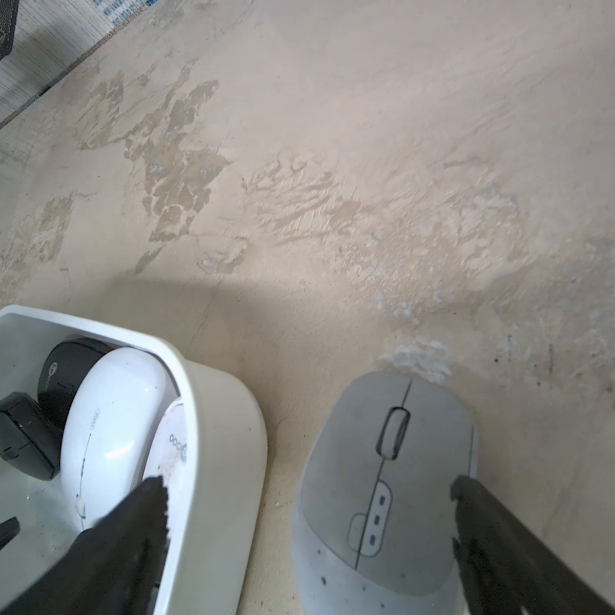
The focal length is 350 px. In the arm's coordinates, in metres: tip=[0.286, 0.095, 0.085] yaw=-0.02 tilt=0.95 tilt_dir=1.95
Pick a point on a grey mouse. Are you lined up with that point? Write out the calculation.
Grey mouse: pixel (374, 530)
Where the gripper would land if it went straight down: (358, 490)
Error right in the image ≈ 0.005 m
Error up in the image ≈ -0.011 m
Image right, in the arm's axes = (cos(yaw), sin(yaw)) = (cos(-0.02), sin(-0.02)) = (1.000, -0.020)
Image up, in the arm's axes = (-sin(yaw), cos(yaw)) = (0.020, 1.000)
Move = error right × image right + error up × image up = 0.005 × (1.000, -0.020) + (-0.011) × (0.020, 1.000) = (0.005, -0.011) m
New position = tip + move = (0.286, 0.095) + (0.005, -0.011) = (0.291, 0.084) m
Length of the move = √(0.005² + (-0.011)²) = 0.012 m
Lined up (within 0.02 m)? 0.012 < 0.02, so yes
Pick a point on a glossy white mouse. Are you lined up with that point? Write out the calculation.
Glossy white mouse: pixel (125, 395)
Where the gripper would land if it went straight down: (358, 490)
Error right in the image ≈ -0.145 m
Error up in the image ≈ 0.041 m
Image right, in the arm's axes = (cos(yaw), sin(yaw)) = (cos(-0.02), sin(-0.02)) = (1.000, -0.020)
Image up, in the arm's axes = (-sin(yaw), cos(yaw)) = (0.020, 1.000)
Move = error right × image right + error up × image up = -0.145 × (1.000, -0.020) + 0.041 × (0.020, 1.000) = (-0.144, 0.044) m
New position = tip + move = (0.286, 0.095) + (-0.144, 0.044) = (0.142, 0.139) m
Length of the move = √((-0.144)² + 0.044²) = 0.151 m
Lined up (within 0.02 m)? 0.151 ≥ 0.02, so no
